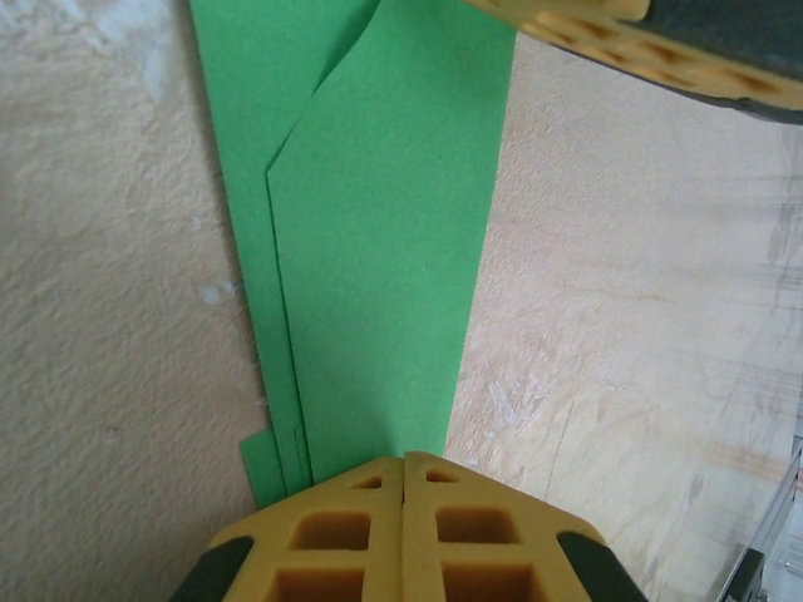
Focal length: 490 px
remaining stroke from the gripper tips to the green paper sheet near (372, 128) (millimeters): 15
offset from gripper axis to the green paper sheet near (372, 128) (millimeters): left: 5 and up: 62
